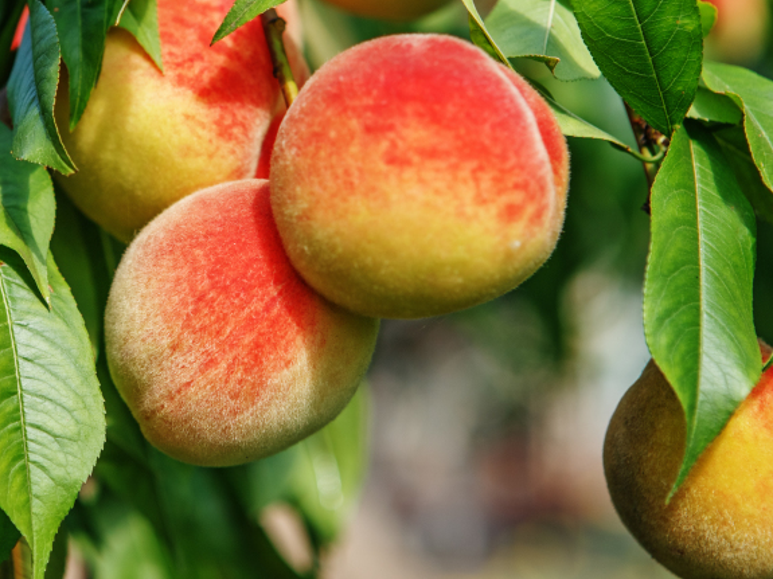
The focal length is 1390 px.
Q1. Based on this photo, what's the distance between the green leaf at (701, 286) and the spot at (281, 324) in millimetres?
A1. Approximately 98 mm.

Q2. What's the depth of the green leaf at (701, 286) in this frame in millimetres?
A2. Approximately 324 mm.

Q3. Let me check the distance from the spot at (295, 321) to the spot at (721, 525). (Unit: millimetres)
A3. Approximately 119 mm.

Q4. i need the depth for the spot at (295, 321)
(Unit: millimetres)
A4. Approximately 338 mm.

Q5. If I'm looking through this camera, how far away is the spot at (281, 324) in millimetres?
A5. Approximately 337 mm.

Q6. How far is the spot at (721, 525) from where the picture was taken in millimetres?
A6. Approximately 347 mm.

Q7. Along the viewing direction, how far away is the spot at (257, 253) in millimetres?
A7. Approximately 341 mm.

